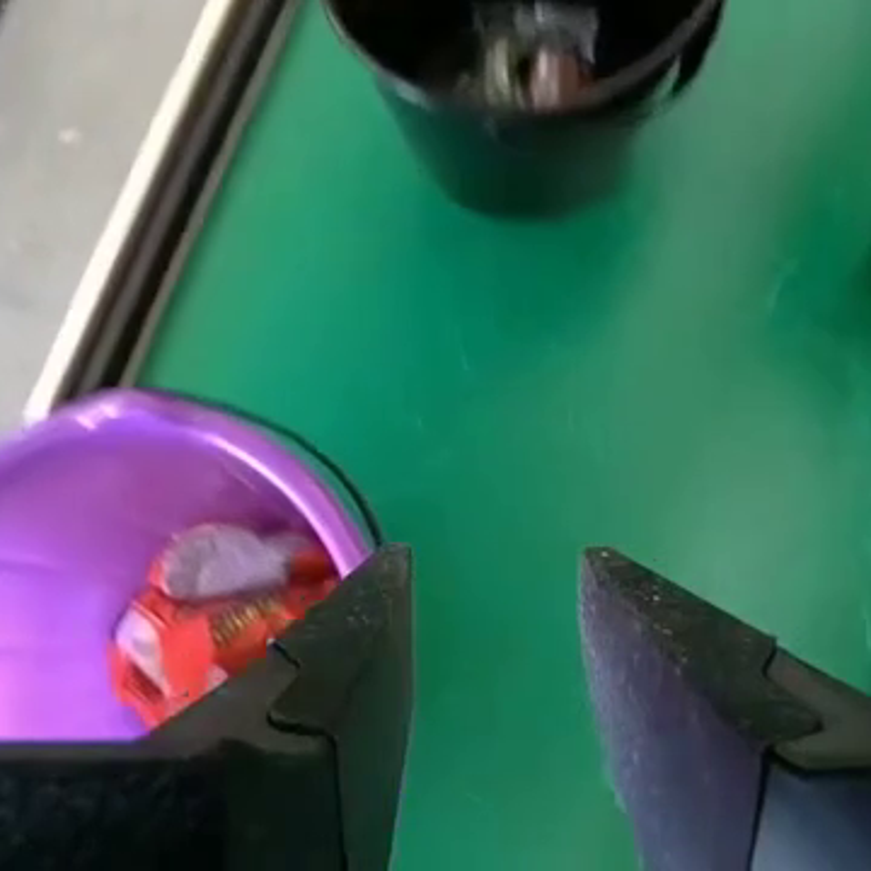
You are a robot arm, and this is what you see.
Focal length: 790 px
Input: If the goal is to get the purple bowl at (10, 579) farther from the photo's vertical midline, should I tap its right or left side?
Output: Right
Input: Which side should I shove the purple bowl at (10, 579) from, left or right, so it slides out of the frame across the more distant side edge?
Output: Left
